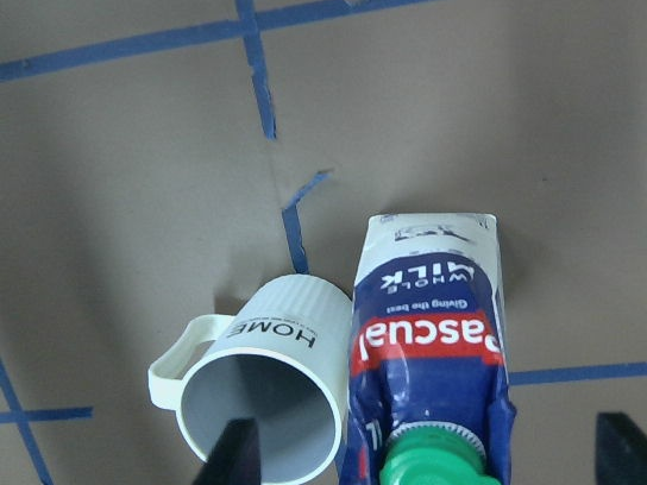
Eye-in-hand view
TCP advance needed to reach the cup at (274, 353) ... 12.3cm
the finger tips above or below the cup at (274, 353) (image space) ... below
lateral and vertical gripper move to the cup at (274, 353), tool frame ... 6.8cm to the left, then 2.1cm down
